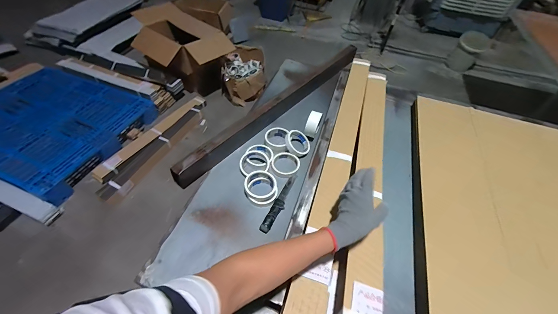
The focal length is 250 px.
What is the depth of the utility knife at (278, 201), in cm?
72.1
